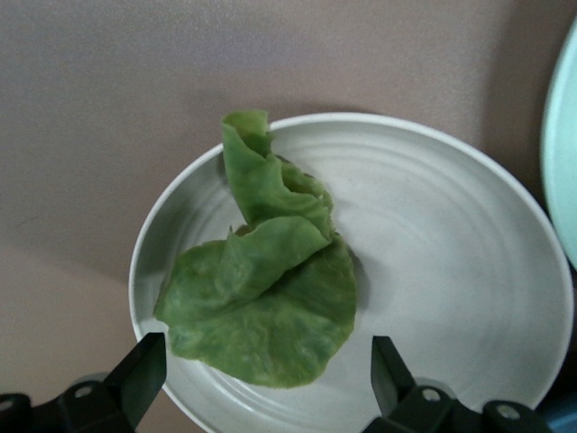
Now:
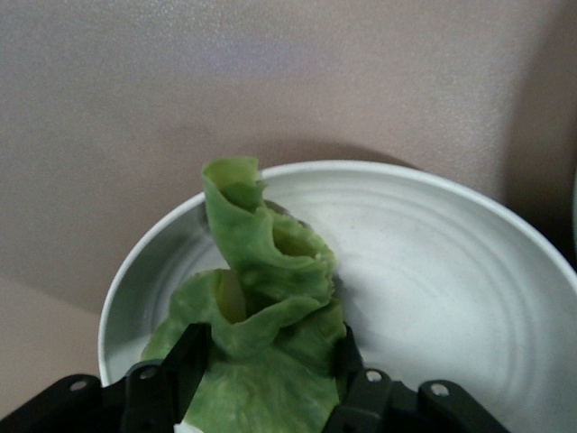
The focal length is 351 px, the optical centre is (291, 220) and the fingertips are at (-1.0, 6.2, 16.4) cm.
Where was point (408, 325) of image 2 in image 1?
[401, 269]
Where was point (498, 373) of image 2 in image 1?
[481, 313]
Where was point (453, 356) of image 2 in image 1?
[441, 299]
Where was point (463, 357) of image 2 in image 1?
[451, 299]
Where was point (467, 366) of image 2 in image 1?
[454, 308]
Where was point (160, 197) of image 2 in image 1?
[180, 157]
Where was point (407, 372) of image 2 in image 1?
[400, 314]
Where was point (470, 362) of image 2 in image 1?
[456, 303]
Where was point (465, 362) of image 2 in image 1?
[452, 303]
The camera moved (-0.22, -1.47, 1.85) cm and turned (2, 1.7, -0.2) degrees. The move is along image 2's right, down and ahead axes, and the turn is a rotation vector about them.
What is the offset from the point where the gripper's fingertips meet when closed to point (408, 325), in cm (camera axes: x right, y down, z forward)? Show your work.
Same point in image 1: (401, 269)
Lens distortion: small
Corrected for the turn = (401, 269) rotated by (-2, -1.7, 0.2) degrees = (390, 281)
Shift in y = 281 - 325 = -44 px
Pixels from centre = 281 - 220 = 61 px
Depth = (focal length * move down - pixels from centre * move ahead) / shift = (351 * (-1.47) - 61 * 1.85) / (-44) = (-515.97 - 112.85) / (-44) = -628.82 / (-44) = 14.3 cm
Right of the camera = (x - centre x) * depth / focal length = (408 - 291) * 14.3 / 351 = 4.8 cm
Down from the camera = (y - centre y) * depth / focal length = (325 - 220) * 14.3 / 351 = 4.3 cm
Offset = (right, down, depth) - fingertips = (4.8, 4.3, 14.3) - (-1.0, 6.2, 16.4) = (5.8, -1.9, -2.1) cm
Between the fingers? no
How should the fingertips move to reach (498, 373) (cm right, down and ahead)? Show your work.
Same point in image 1: (481, 313)
Lens distortion: small
Corrected for the turn = (481, 313) rotated by (-2, -1.7, 0.2) degrees = (469, 325)
Shift in y = 325 - 373 = -48 px
Pixels from centre = 325 - 220 = 105 px
Depth = (focal length * move down - pixels from centre * move ahead) / shift = (351 * (-1.47) - 105 * 1.85) / (-48) = (-515.97 - 194.25) / (-48) = -710.22 / (-48) = 14.8 cm
Right of the camera = (x - centre x) * depth / focal length = (498 - 291) * 14.8 / 351 = 8.7 cm
Down from the camera = (y - centre y) * depth / focal length = (373 - 220) * 14.8 / 351 = 6.5 cm
Offset = (right, down, depth) - fingertips = (8.7, 6.5, 14.8) - (-1.0, 6.2, 16.4) = (9.7, 0.3, -1.6) cm
Between the fingers? no
